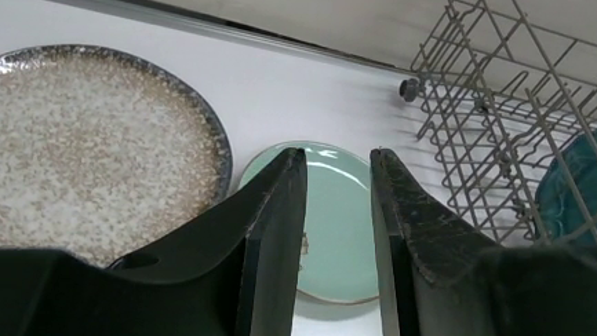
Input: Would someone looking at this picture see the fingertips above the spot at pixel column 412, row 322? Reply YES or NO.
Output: YES
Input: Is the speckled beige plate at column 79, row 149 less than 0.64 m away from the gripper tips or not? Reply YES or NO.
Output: YES
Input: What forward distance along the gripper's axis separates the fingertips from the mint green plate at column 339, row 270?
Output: 12.1 cm
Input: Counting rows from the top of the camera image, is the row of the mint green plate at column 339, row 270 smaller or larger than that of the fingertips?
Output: larger
